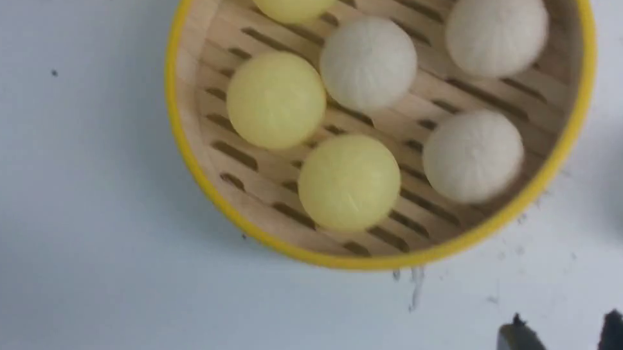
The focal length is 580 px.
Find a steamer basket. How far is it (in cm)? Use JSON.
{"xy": [245, 175], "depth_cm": 34.5}
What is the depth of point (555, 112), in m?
0.315
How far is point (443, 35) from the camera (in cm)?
33.0
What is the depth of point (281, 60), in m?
0.316
